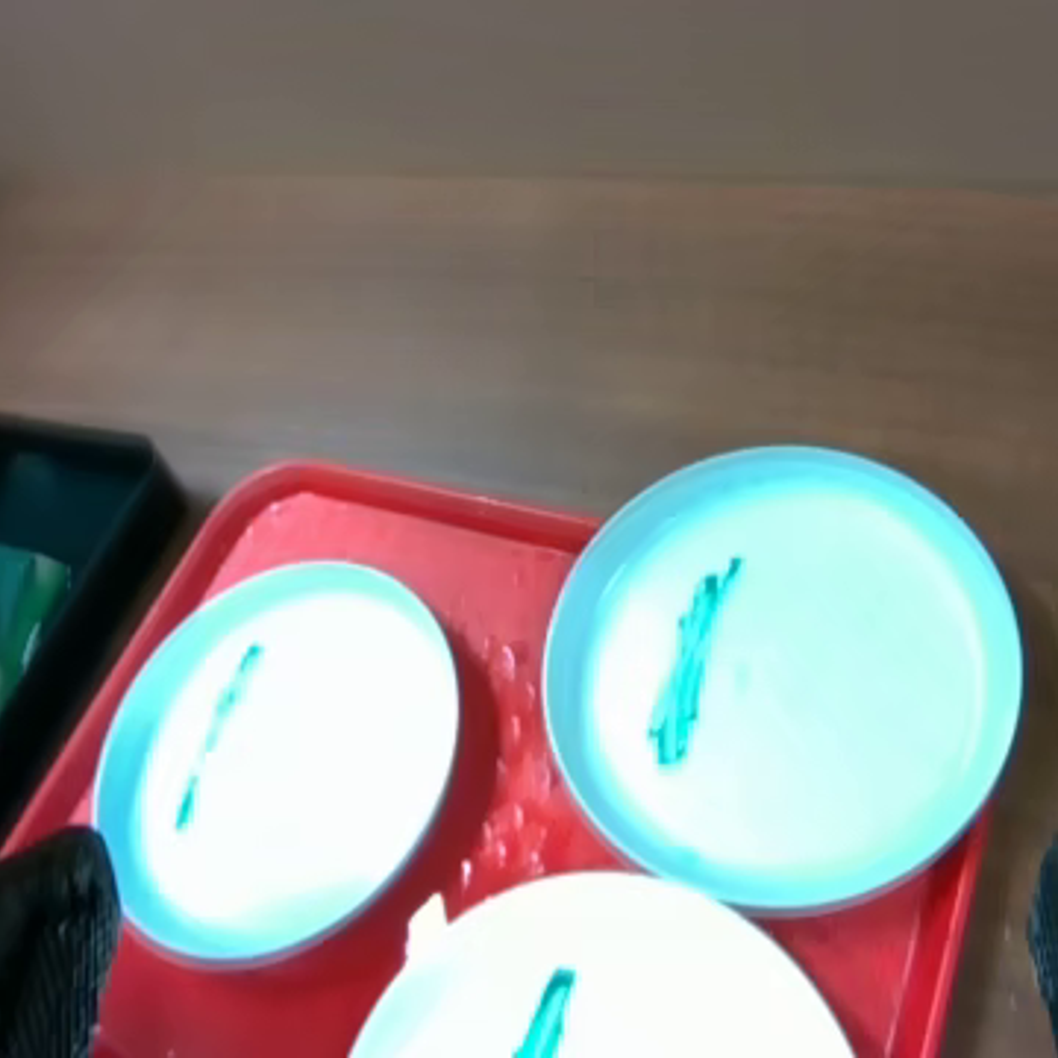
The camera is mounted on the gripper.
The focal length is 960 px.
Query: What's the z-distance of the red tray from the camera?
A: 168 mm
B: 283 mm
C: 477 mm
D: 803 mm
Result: C
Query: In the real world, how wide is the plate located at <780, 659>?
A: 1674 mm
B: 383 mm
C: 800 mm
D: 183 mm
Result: D
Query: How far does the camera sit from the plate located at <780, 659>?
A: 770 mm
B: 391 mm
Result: B
